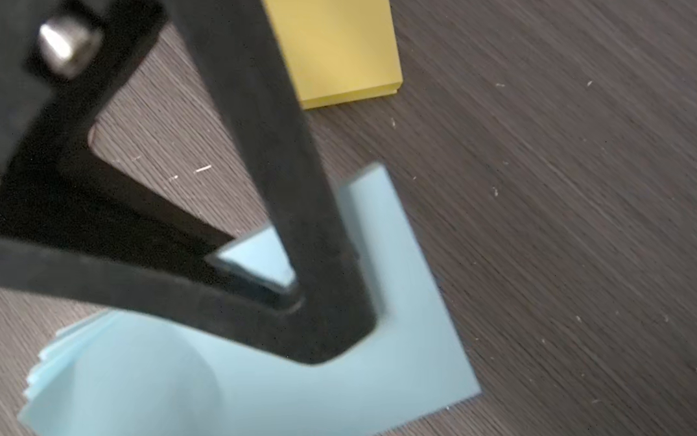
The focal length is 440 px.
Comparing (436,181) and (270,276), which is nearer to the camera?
(270,276)

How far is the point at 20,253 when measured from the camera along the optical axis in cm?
5.2

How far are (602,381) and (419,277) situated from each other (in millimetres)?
200

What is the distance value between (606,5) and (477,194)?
113mm

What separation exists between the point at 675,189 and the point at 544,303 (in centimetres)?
8.0

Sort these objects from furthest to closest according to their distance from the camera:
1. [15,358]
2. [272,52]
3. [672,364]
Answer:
[672,364]
[15,358]
[272,52]

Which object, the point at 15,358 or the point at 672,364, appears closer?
the point at 15,358

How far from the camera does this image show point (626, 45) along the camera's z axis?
0.269 metres

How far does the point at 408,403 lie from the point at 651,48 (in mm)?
249

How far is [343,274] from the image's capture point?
0.240ft

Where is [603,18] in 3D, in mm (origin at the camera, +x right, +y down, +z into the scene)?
(123, -94, 271)

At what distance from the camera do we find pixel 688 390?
0.246m

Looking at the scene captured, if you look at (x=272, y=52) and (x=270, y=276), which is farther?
(x=270, y=276)

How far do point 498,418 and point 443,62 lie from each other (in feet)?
0.562

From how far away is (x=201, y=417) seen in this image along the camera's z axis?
8.1cm

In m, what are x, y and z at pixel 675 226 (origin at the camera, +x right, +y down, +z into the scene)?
(0.149, 0.005, 0.257)

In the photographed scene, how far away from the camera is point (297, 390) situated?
3.37 inches

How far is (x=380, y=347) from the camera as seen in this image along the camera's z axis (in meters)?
0.087

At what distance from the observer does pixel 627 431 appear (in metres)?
0.240

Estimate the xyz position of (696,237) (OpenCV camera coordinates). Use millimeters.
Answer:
(158, 10, 257)

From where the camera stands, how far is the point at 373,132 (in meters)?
0.249

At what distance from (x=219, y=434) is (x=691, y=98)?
0.914 ft

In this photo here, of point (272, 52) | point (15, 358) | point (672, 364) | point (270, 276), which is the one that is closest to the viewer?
point (272, 52)
